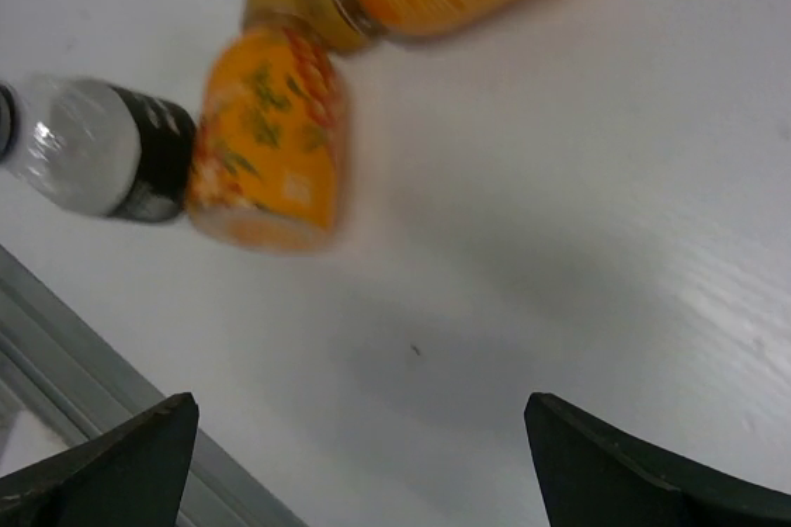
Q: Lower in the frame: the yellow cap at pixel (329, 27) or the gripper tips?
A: The gripper tips
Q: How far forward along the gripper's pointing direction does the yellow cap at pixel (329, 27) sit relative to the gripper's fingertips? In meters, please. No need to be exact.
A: 0.18 meters
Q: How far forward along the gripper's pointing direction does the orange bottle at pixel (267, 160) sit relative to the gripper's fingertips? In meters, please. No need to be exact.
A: 0.11 meters
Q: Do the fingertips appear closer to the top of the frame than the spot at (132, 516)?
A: Yes
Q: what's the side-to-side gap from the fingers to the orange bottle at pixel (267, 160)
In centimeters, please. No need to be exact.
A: 4 centimeters left
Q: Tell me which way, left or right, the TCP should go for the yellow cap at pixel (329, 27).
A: Left
